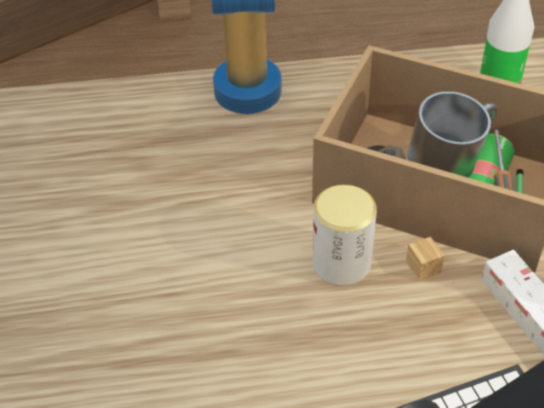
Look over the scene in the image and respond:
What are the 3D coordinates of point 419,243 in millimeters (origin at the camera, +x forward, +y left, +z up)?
(1161, -182, -49)

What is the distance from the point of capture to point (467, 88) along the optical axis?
4.134ft

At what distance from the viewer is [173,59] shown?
2472mm

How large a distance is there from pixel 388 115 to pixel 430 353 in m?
0.397

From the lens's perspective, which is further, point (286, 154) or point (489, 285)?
point (286, 154)

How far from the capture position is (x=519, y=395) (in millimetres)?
675

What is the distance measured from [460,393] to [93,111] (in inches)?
26.79

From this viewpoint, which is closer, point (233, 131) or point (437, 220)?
point (437, 220)

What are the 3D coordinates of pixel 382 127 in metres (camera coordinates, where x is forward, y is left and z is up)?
(1.349, -0.159, 0.110)

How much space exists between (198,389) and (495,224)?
1.333 feet

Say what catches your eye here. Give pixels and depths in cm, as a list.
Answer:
- mug [451, 126]: 123.8 cm

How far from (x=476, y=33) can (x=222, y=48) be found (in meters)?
0.682

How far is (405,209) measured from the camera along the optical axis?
3.899 ft

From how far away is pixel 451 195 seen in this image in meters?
1.137

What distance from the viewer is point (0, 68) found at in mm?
2458

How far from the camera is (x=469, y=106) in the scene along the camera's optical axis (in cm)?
120.0

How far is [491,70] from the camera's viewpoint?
1317mm

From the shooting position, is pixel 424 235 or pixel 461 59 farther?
pixel 461 59
